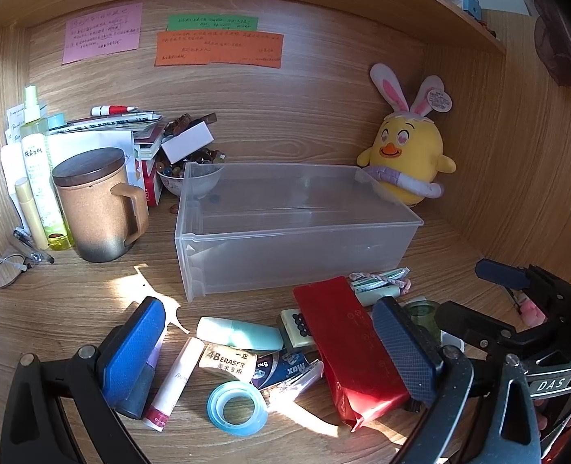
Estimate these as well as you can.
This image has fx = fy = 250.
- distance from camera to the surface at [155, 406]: 12 centimetres.
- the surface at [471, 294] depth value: 27 centimetres.
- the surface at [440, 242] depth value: 37 centimetres.
